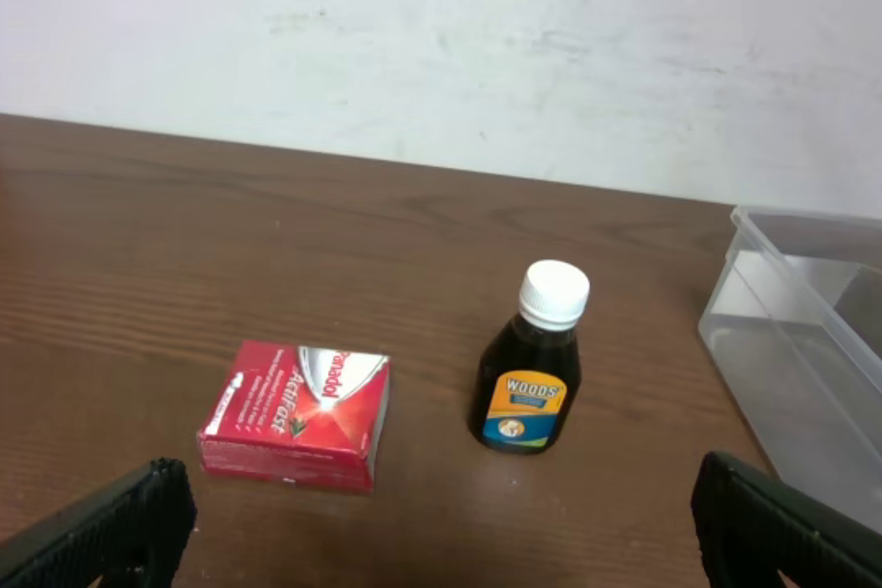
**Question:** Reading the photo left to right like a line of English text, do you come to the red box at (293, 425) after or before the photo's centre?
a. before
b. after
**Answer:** a. before

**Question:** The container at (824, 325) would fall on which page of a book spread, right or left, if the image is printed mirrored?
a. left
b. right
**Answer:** a. left

